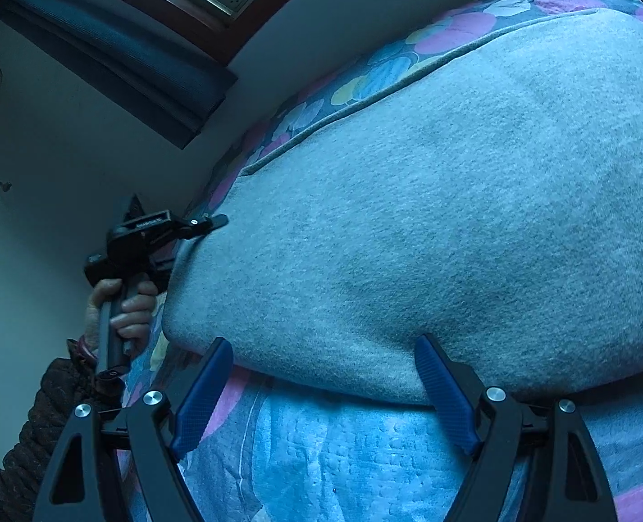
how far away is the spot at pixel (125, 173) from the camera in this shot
96 centimetres.
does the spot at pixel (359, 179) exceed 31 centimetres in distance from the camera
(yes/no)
No.
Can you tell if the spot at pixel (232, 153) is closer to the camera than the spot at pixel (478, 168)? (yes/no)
No.
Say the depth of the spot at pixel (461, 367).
8 centimetres.
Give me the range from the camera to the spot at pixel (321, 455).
10 centimetres.
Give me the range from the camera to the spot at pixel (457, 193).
11 centimetres.
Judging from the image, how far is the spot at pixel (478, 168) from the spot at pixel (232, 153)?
81 centimetres.
